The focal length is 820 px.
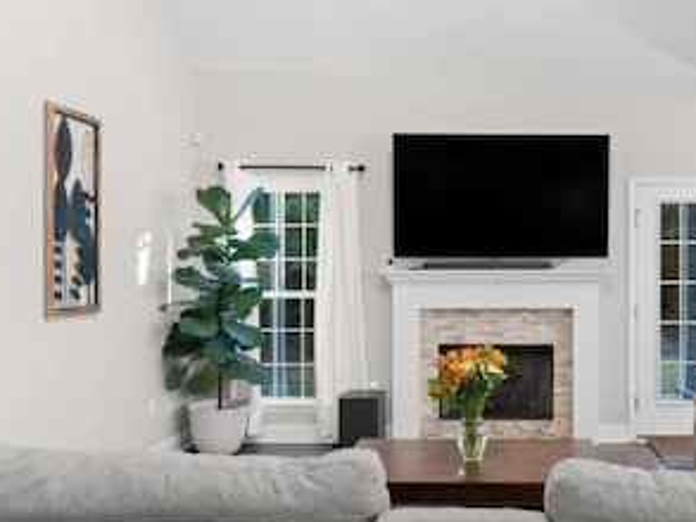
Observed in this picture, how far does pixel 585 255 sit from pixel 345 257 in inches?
68.8

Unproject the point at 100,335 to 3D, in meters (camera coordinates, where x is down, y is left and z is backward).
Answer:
(0.42, 1.35, -4.95)

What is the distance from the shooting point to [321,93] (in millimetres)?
6187

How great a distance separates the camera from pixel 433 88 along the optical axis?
606cm

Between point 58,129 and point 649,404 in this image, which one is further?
point 649,404

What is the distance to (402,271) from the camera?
5.95 meters

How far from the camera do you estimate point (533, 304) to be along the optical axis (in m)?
5.83

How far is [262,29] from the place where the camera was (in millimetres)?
5958

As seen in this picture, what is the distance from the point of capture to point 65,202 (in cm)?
454

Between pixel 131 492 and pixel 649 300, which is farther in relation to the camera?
pixel 649 300

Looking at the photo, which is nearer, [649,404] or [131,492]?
[131,492]

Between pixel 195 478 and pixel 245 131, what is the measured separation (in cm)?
468

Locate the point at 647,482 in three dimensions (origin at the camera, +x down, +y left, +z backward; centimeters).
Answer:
(47, -62, -163)

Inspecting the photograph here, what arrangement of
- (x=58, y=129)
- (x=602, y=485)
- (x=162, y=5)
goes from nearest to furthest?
(x=602, y=485) < (x=58, y=129) < (x=162, y=5)

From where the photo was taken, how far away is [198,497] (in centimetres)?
183

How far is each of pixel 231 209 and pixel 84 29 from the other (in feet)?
5.86

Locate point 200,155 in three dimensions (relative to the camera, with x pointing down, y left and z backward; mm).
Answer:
(-781, 1043, -6338)

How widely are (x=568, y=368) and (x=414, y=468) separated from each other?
2.50 metres

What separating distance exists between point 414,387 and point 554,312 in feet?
3.84

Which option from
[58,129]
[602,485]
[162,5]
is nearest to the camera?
[602,485]

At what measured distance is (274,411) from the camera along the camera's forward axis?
20.8 ft

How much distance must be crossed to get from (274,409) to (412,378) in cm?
109

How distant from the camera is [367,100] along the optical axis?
613cm
